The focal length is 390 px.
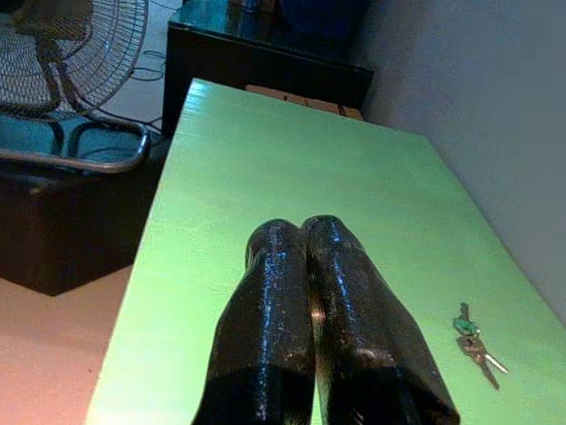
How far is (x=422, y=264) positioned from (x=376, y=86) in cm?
65.5

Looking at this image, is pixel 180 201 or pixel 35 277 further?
pixel 35 277

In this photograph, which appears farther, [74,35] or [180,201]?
[74,35]

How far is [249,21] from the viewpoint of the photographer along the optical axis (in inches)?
40.65

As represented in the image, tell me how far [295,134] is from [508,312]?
35.5cm

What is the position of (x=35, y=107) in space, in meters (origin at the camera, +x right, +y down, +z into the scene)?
(-0.509, -0.216, 0.792)

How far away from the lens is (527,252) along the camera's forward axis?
0.486m

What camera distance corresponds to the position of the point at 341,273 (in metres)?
0.072

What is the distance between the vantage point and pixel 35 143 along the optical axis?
0.770 m

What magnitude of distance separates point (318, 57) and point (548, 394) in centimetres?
81.4

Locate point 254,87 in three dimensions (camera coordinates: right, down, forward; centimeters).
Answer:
(-6.9, -29.8, 93.9)

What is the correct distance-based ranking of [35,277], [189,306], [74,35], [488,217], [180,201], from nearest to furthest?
1. [189,306]
2. [180,201]
3. [488,217]
4. [74,35]
5. [35,277]

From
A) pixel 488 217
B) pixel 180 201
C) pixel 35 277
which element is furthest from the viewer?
pixel 35 277

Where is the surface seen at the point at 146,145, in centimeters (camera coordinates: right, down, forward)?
(-29.5, -14.5, 84.3)

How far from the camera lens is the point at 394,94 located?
2.888 ft

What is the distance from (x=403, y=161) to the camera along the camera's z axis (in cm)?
62.5

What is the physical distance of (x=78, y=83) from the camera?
2.509ft

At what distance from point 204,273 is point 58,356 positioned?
2.028 ft

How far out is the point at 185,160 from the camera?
453mm

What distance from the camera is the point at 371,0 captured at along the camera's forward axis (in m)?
1.086

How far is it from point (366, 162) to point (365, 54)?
23.80 inches

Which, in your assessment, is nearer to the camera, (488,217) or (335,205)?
(335,205)

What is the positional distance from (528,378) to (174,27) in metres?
0.898
